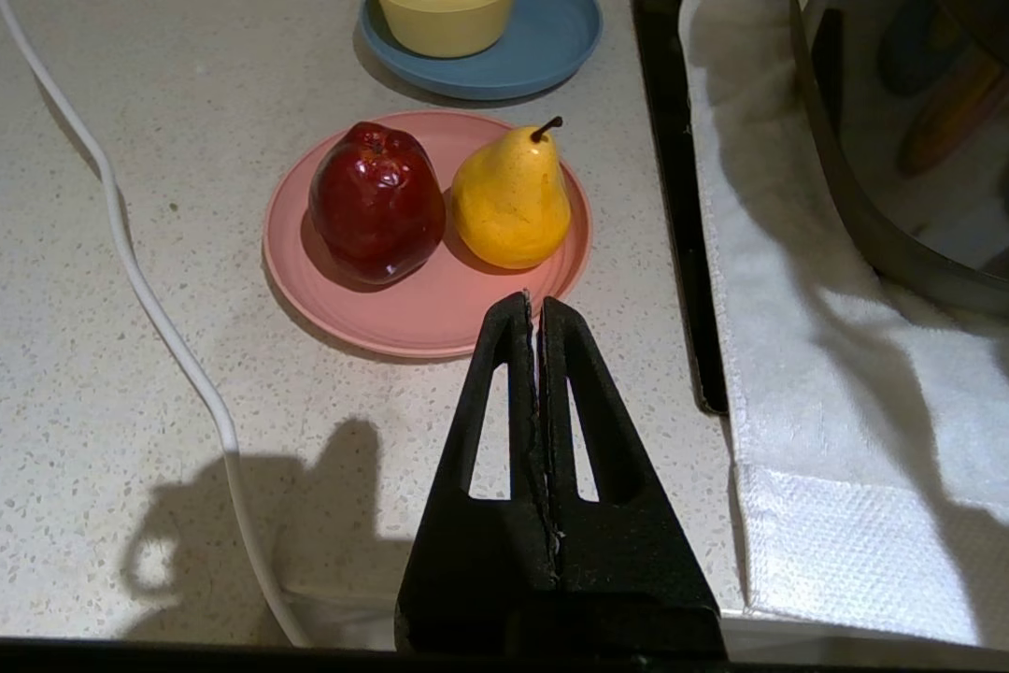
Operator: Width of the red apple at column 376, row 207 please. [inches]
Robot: 2.5 inches.
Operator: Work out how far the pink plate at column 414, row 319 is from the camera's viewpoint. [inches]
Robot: 13.1 inches.
